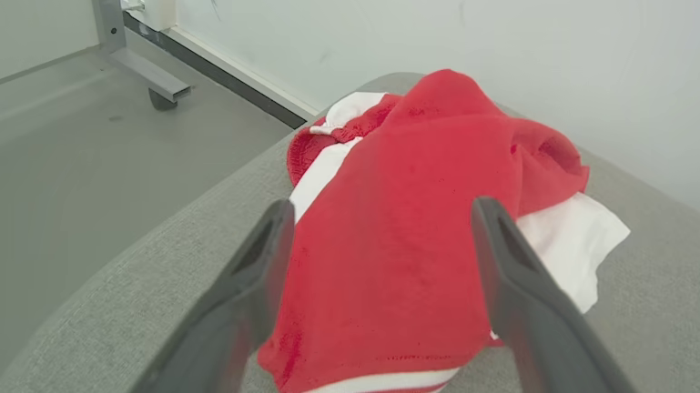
So how far away from us is point column 215, row 70 in this picture?
Answer:
883 millimeters
Could you work out the distance between point column 133, row 92 and point column 651, row 279?
Answer:
912 millimeters
So how far away from us is point column 151, row 255 in this picture?
Answer:
281 millimeters
Estimate the depth separation of point column 133, row 92 relative to point column 118, row 270.
Answer:
617 millimeters
What's the additional depth of point column 293, row 89 compared with point column 651, row 279?
Answer:
481 millimeters
What's the depth to point column 173, row 76?
Answer:
877 millimeters
